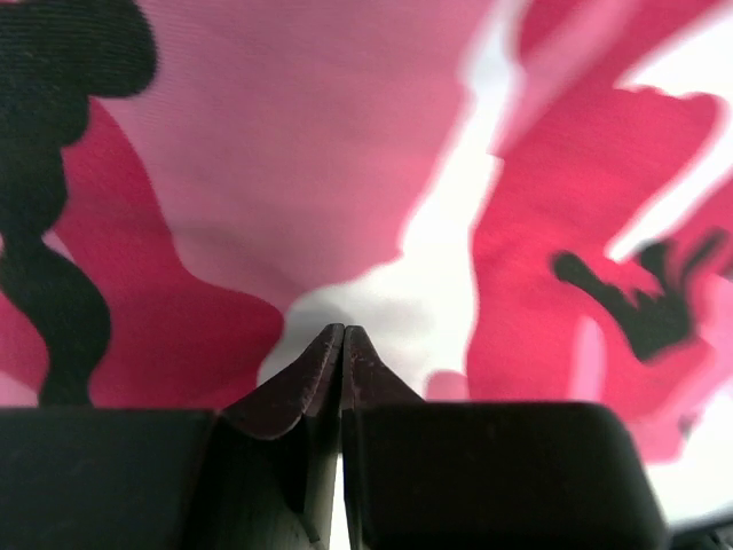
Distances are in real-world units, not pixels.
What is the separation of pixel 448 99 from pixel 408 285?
0.064 meters

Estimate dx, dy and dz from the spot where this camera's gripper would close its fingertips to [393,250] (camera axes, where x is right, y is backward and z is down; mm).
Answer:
(16, -3, -28)

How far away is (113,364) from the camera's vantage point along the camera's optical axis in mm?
140

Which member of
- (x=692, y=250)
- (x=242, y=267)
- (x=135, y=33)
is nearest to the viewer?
(x=135, y=33)

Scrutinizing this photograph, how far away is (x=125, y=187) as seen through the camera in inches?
4.69

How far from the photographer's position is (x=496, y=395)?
20.1cm

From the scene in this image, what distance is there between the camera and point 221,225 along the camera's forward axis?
5.12 inches

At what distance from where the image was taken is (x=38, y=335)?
12.8cm

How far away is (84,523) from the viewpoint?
0.029m

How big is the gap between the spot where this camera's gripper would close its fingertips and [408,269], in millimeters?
32

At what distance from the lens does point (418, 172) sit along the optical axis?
5.55 inches

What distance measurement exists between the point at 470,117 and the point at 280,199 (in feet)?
0.208

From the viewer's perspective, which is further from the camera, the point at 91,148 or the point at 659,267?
the point at 659,267

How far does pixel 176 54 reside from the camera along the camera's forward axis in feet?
0.351

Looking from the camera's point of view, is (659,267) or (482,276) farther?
(659,267)

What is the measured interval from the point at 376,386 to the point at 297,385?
0.016m

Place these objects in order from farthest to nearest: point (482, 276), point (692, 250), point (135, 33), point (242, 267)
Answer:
point (692, 250), point (482, 276), point (242, 267), point (135, 33)

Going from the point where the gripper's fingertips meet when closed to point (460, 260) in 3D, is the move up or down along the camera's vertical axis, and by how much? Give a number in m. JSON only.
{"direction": "up", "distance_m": 0.025}

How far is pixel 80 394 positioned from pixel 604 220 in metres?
0.197

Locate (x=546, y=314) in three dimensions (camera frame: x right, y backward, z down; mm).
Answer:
(79, -191, 14)

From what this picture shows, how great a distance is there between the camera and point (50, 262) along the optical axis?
12.1 cm

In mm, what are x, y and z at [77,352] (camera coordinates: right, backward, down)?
(-86, -134, 21)

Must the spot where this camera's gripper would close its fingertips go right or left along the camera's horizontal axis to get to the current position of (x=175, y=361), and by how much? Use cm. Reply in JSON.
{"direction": "left", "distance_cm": 5.6}

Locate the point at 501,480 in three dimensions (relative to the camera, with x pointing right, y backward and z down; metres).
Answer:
(0.010, -0.031, 0.014)

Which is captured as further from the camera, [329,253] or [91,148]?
[329,253]

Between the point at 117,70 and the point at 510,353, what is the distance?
17.1 centimetres

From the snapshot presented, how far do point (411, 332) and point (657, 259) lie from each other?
0.118 metres
